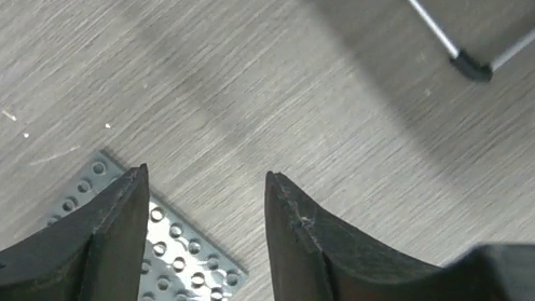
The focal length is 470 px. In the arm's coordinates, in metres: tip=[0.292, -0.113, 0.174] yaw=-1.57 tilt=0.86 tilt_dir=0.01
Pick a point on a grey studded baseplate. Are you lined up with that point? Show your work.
Grey studded baseplate: at (191, 281)
Going straight down, the gripper lands at: (210, 146)
Error right in the image ≈ -0.013 m
Error up in the image ≈ -0.088 m
Image right, in the arm's axes = (cos(yaw), sin(yaw)) = (cos(-1.57), sin(-1.57)) = (0.001, -1.000)
Image up, in the arm's axes = (-sin(yaw), cos(yaw)) = (1.000, 0.001)
Move = error right · image right + error up · image up = -0.013 · (0.001, -1.000) + (-0.088) · (1.000, 0.001) = (-0.088, 0.013) m
New position = tip + move = (0.292, -0.113) + (-0.088, 0.013) = (0.204, -0.100) m
Length of the move = √((-0.088)² + 0.013²) = 0.089 m
Lined up (within 0.02 m)? 0.089 ≥ 0.02, so no
